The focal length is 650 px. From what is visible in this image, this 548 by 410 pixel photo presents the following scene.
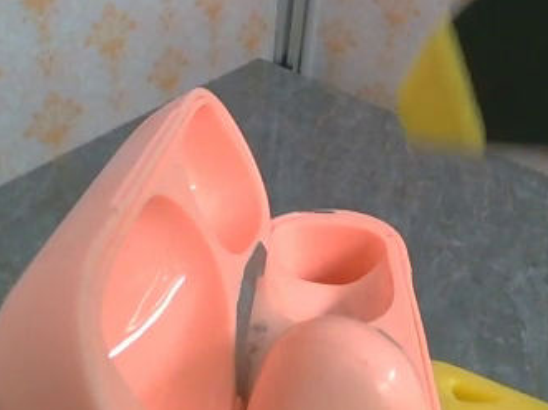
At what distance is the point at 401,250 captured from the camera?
0.088m

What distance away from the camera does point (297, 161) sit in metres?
0.625

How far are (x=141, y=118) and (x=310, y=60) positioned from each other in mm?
260

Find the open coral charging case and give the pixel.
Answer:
(245,372)

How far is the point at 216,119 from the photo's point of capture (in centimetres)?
8.7

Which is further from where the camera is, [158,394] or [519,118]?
[519,118]

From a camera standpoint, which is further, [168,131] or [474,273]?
[474,273]

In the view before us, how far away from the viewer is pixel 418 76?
17.5 cm

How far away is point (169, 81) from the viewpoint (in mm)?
682

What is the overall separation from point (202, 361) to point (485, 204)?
0.567 metres

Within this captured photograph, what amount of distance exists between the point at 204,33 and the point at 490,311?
412 mm

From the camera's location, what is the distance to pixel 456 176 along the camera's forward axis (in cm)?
62.6

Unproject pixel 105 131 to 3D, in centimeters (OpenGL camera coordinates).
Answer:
(-16.1, 7.2, -63.5)

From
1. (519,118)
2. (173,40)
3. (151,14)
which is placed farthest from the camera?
(173,40)

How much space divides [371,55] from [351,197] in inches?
10.26

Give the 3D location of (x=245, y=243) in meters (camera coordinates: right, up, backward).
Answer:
(-0.004, -0.005, -0.087)

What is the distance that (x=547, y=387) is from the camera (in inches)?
17.19

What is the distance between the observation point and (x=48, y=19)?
52.4cm
